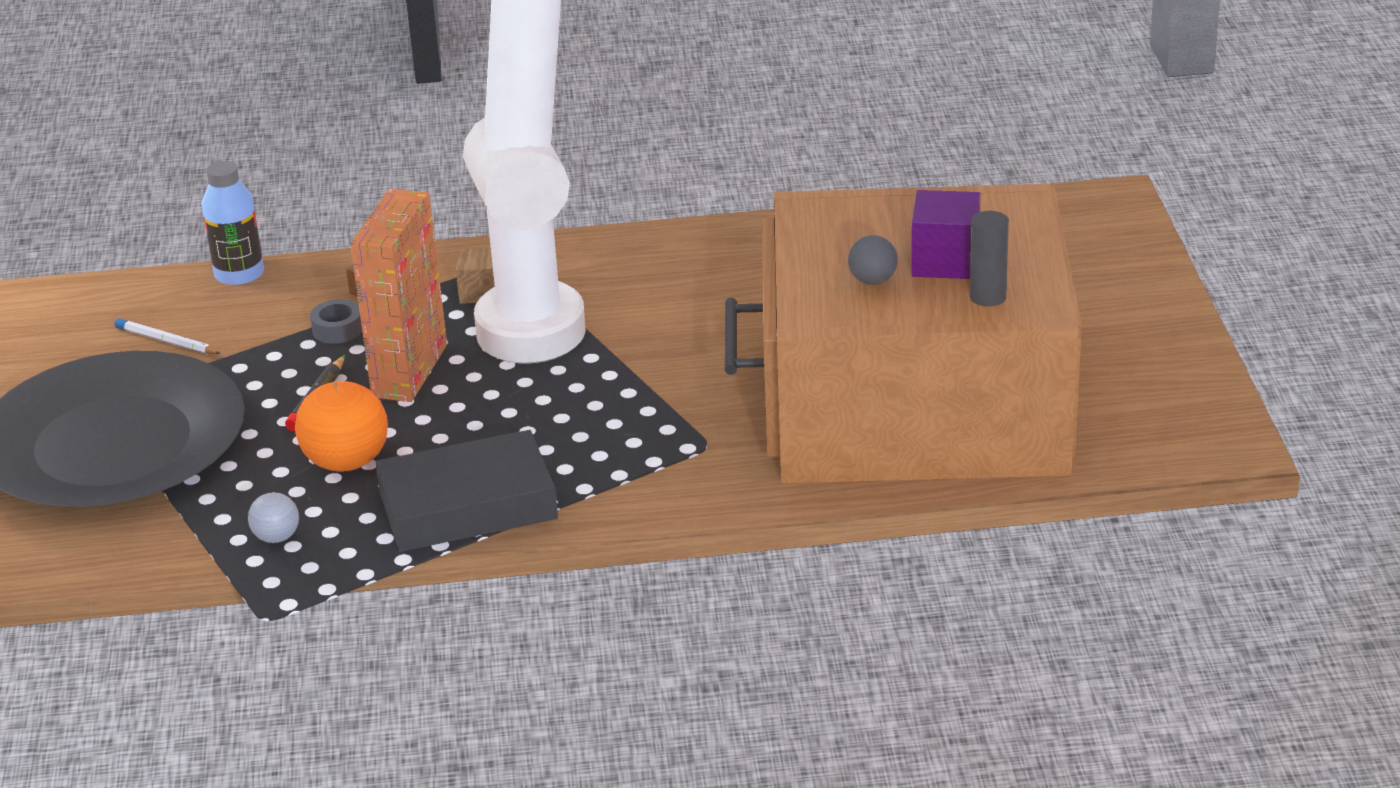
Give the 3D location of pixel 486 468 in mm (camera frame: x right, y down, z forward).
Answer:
(-184, 64, 2243)

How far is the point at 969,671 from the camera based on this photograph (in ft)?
10.356

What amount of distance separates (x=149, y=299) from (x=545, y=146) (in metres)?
0.478

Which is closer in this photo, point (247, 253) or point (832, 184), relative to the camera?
point (247, 253)

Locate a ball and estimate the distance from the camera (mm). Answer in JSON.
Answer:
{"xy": [872, 260], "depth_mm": 2217}

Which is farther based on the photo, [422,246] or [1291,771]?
[1291,771]

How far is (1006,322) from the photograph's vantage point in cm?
218.8

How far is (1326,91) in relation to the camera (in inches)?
169.90

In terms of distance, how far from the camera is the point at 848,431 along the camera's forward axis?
7.340ft

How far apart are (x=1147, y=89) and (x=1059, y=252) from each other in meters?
2.151

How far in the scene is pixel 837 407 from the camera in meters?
2.223

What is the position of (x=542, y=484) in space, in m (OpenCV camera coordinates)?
(-0.135, 0.077, 2.220)

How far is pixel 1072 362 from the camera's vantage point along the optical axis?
7.197ft

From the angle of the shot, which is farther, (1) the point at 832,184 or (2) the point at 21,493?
(1) the point at 832,184

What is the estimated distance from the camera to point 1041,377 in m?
2.203

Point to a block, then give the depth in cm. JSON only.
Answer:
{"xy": [943, 233], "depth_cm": 222.3}

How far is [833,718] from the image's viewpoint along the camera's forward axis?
10.161 feet

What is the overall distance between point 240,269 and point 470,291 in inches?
9.40

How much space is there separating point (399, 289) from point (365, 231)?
60mm
